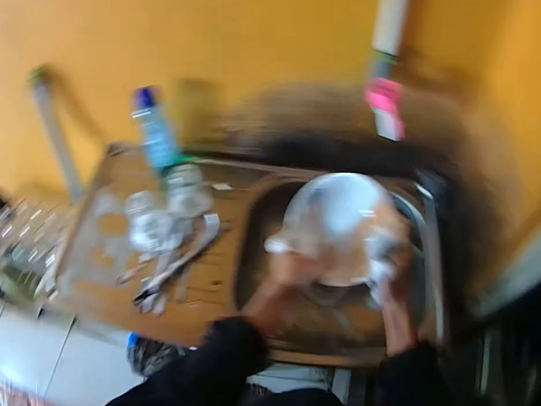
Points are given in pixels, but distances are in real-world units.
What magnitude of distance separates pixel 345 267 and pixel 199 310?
23.8cm

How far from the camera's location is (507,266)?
461 millimetres

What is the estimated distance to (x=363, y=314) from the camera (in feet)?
2.216

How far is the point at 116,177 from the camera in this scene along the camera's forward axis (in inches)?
27.91

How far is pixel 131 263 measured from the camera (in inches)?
24.07

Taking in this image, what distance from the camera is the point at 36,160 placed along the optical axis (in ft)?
3.227

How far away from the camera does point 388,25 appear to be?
1.469 feet

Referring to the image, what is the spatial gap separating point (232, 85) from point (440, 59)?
35.2cm

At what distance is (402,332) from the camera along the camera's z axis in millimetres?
430

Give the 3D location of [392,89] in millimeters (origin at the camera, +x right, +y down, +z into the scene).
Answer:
(172, -147, 452)

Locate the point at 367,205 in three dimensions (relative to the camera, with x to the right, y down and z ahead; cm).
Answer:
(13.8, 0.6, 49.4)

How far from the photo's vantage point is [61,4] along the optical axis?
46.4 cm

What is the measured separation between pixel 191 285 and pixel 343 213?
0.275 meters

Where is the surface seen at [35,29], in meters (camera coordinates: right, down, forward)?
(-0.436, -0.324, 0.506)

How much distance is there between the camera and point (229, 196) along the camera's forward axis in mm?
705
